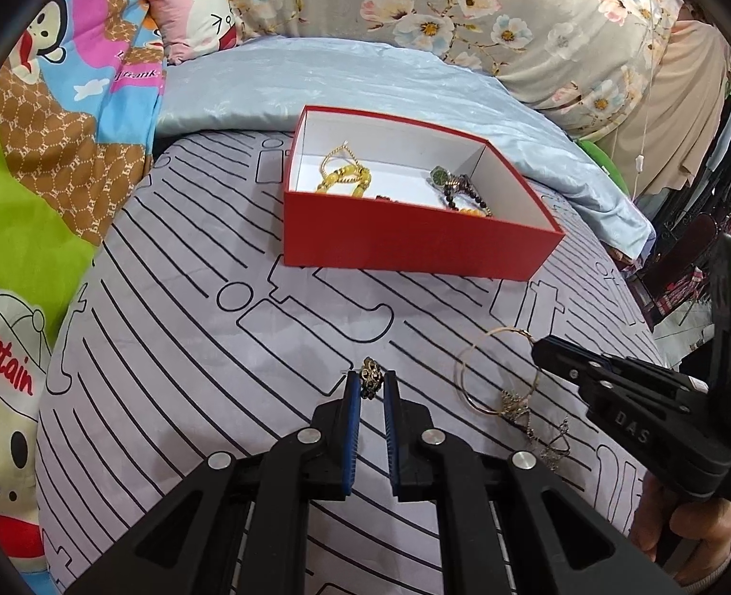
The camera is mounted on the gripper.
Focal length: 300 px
Give me the depth of the spot at pixel (420,471). Use meters. Answer: 0.068 metres.
Give me the depth of the spot at pixel (233,146). Use meters. Answer: 0.301 metres.
Give me the depth of the spot at pixel (294,285). Use meters. Answer: 0.204 metres.
Give me the depth of the spot at pixel (389,546). Use meters. Answer: 0.117 metres.
Give me the depth of the spot at pixel (361,258). Use meters. Answer: 0.214 metres.
Give me the depth of the spot at pixel (271,406). Use meters. Answer: 0.153 metres.
Compute the norm of the vector from the spot at pixel (294,285) to the spot at pixel (261,304). Use meters. Answer: ~0.027 metres
How far apart, point to point, are the spot at pixel (420,471) and the spot at pixel (389,546), in meters? Answer: About 0.102 metres.
